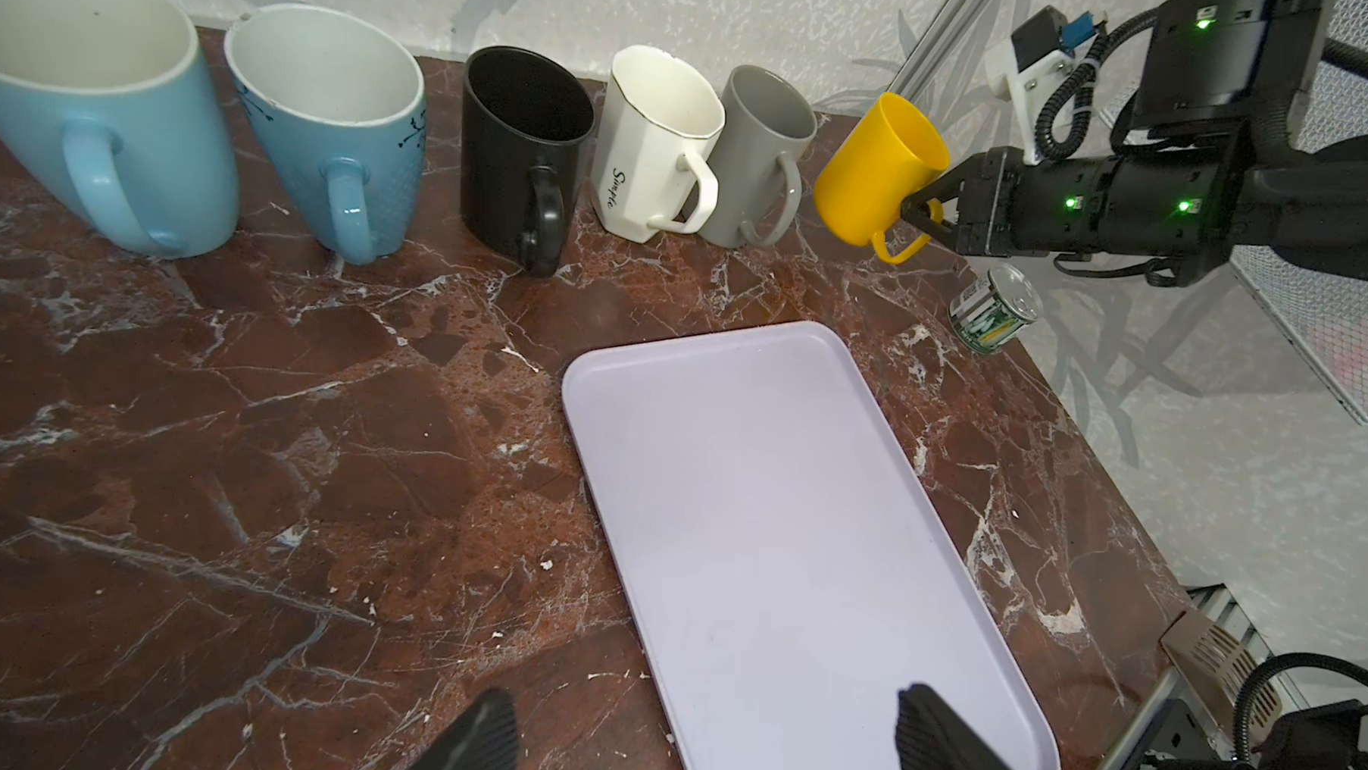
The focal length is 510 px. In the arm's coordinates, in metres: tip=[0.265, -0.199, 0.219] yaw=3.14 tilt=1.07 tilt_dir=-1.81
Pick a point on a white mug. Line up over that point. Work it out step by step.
White mug: at (657, 136)
Going straight down, the gripper lands at: (536, 747)
Offset right in the picture: about 0.009 m
Offset up in the picture: about 0.328 m
Picture right, in the arm's axes = (cos(yaw), sin(yaw)) = (cos(3.14), sin(3.14)) = (-1.000, 0.002)
Picture up, in the arm's axes = (-sin(yaw), cos(yaw)) = (-0.002, -1.000)
Move = offset right * picture right + offset up * picture up = 0.009 * (-1.000, 0.002) + 0.328 * (-0.002, -1.000) = (-0.010, -0.328) m
Goal = tip + move = (0.265, -0.199) + (-0.010, -0.328) = (0.255, -0.527) m
Length of the move = sqrt((-0.010)^2 + (-0.328)^2) = 0.328 m
Lined up before the move (within 0.02 m)? 0.328 >= 0.02, so no
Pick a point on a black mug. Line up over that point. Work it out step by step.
Black mug: at (526, 101)
Going straight down, the gripper lands at: (536, 747)
Offset right in the picture: about -0.077 m
Offset up in the picture: about 0.359 m
Picture right, in the arm's axes = (cos(yaw), sin(yaw)) = (cos(3.14), sin(3.14)) = (-1.000, 0.002)
Picture up, in the arm's axes = (-sin(yaw), cos(yaw)) = (-0.002, -1.000)
Move = offset right * picture right + offset up * picture up = -0.077 * (-1.000, 0.002) + 0.359 * (-0.002, -1.000) = (0.076, -0.359) m
Goal = tip + move = (0.265, -0.199) + (0.076, -0.359) = (0.341, -0.558) m
Length of the move = sqrt(0.076^2 + (-0.359)^2) = 0.367 m
Lined up before the move (within 0.02 m)? 0.367 >= 0.02, so no
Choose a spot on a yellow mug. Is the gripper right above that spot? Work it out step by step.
Yellow mug: at (889, 158)
Going straight down, the gripper lands at: (536, 747)
Offset right in the picture: about 0.202 m
Offset up in the picture: about 0.391 m
Picture right, in the arm's axes = (cos(yaw), sin(yaw)) = (cos(3.14), sin(3.14)) = (-1.000, 0.002)
Picture up, in the arm's axes = (-sin(yaw), cos(yaw)) = (-0.002, -1.000)
Move = offset right * picture right + offset up * picture up = 0.202 * (-1.000, 0.002) + 0.391 * (-0.002, -1.000) = (-0.203, -0.391) m
Goal = tip + move = (0.265, -0.199) + (-0.203, -0.391) = (0.062, -0.590) m
Length of the move = sqrt((-0.203)^2 + (-0.391)^2) = 0.441 m
Lined up (within 0.02 m)? 0.441 >= 0.02, so no
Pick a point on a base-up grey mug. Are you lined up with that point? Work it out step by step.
Base-up grey mug: at (773, 181)
Going straight down, the gripper lands at: (536, 747)
Offset right in the picture: about 0.117 m
Offset up in the picture: about 0.377 m
Picture right, in the arm's axes = (cos(yaw), sin(yaw)) = (cos(3.14), sin(3.14)) = (-1.000, 0.002)
Picture up, in the arm's axes = (-sin(yaw), cos(yaw)) = (-0.002, -1.000)
Move = offset right * picture right + offset up * picture up = 0.117 * (-1.000, 0.002) + 0.377 * (-0.002, -1.000) = (-0.118, -0.377) m
Goal = tip + move = (0.265, -0.199) + (-0.118, -0.377) = (0.147, -0.576) m
Length of the move = sqrt((-0.118)^2 + (-0.377)^2) = 0.395 m
Lined up (within 0.02 m)? 0.395 >= 0.02, so no
